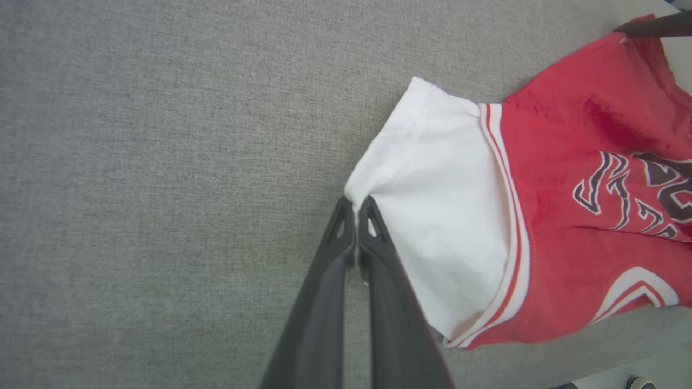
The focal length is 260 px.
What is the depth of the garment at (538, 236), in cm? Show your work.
True span ≈ 16.0 cm
Edges: (507, 98), (561, 335)
Apparent span = sqrt((561 - 507)^2 + (335 - 98)^2) = 243 px
Depth = focal length * true span / apparent span = 260 * 16.0 / 243 = 17.1 cm
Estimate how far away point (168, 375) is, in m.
0.12
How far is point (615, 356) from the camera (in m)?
0.21
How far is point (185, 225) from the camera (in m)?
0.12
